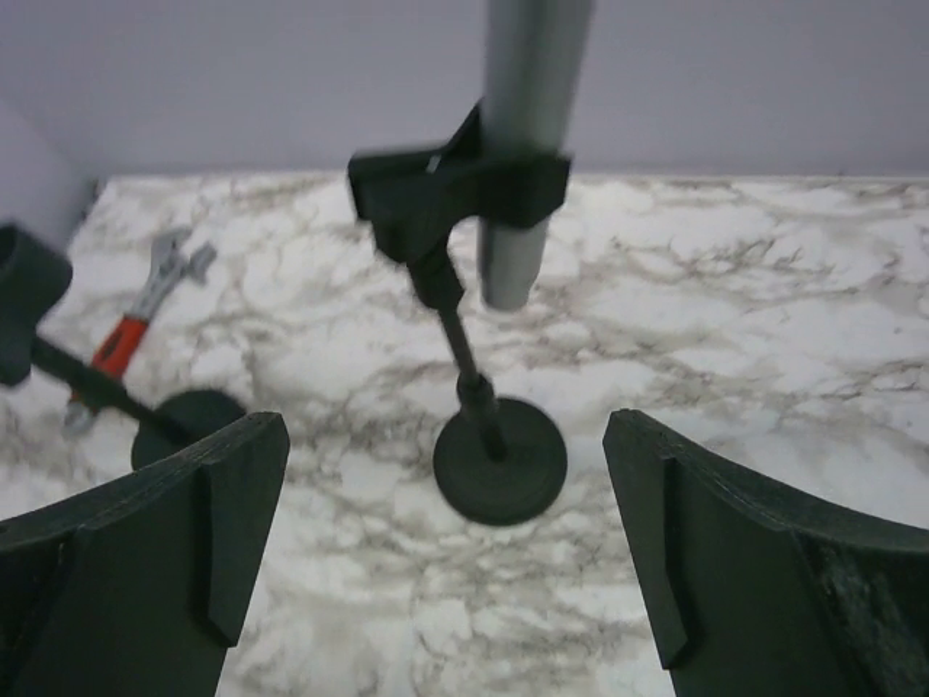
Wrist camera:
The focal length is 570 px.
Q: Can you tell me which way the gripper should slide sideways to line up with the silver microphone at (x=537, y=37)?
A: right
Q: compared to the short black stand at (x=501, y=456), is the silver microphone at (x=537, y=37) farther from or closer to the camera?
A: closer
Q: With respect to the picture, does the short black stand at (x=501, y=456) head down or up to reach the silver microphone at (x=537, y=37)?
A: up
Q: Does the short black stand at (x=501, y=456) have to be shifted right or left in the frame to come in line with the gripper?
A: left
